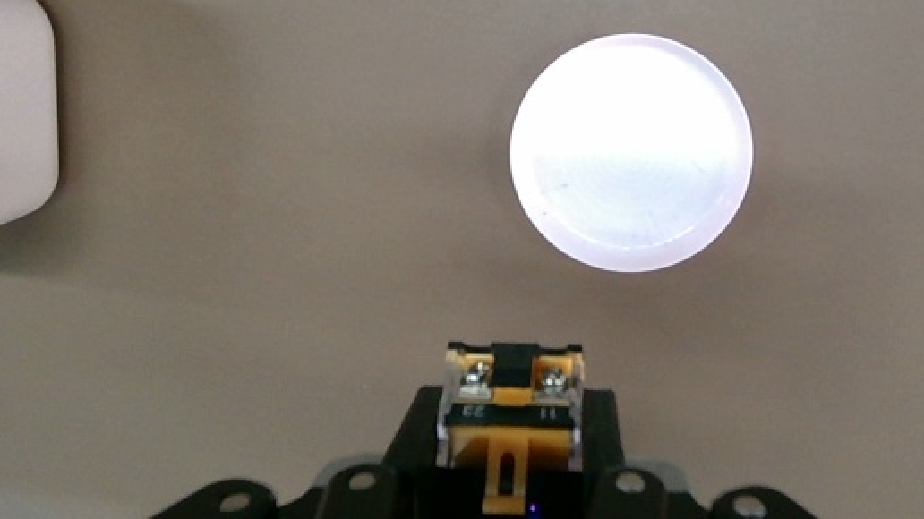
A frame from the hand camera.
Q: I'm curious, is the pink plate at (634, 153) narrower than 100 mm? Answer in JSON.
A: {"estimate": false}
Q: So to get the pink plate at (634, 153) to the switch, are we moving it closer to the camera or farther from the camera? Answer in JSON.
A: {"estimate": "closer"}
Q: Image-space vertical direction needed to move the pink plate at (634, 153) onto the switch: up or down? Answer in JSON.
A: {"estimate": "down"}
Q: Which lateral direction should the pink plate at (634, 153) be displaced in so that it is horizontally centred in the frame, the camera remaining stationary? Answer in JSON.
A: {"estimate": "left"}
